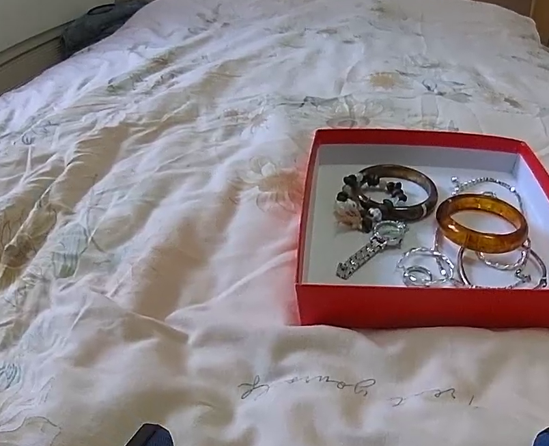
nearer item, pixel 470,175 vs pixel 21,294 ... pixel 21,294
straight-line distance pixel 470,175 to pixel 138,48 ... 101.6 cm
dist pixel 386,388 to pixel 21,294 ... 29.4 cm
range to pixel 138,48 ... 107.9 cm
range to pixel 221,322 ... 26.5 cm
